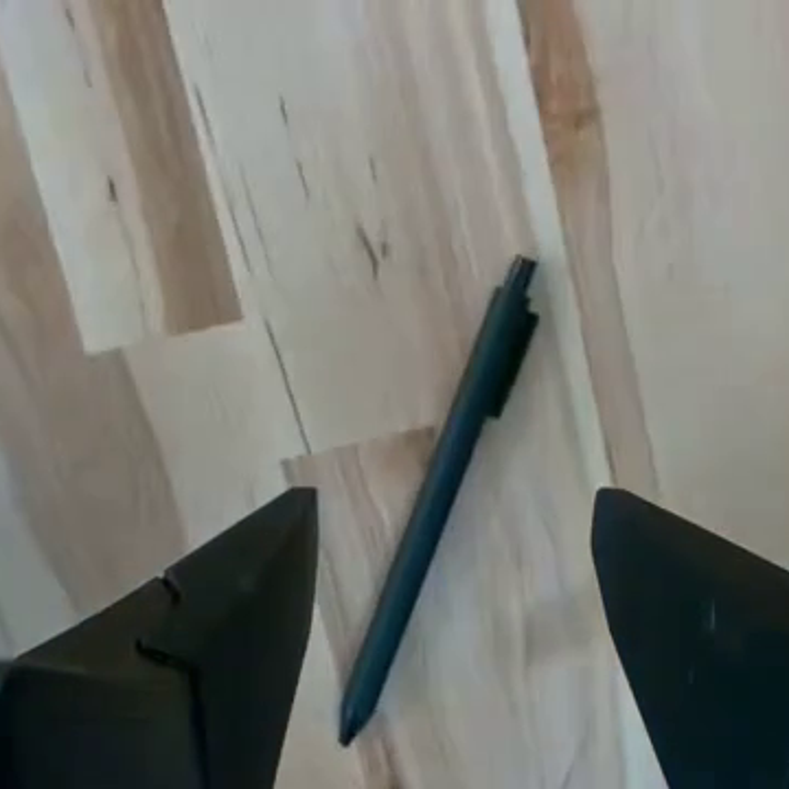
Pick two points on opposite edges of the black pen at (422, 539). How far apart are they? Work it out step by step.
True size ≈ 14.8 cm
Endpoints: (341, 744), (534, 261)
Apparent size = √((534 − 341)² + (744 − 261)²) = 520 px
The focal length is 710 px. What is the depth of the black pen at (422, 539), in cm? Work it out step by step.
Distance from the camera = focal length × true size ÷ apparent size = 710 × 14.8 ÷ 520 = 20.2 cm
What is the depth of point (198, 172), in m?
0.187
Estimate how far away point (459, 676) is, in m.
0.207
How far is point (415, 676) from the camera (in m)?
0.207
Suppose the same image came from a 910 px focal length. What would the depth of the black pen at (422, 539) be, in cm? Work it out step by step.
Distance from the camera = focal length × true size ÷ apparent size = 910 × 14.8 ÷ 520 = 25.9 cm
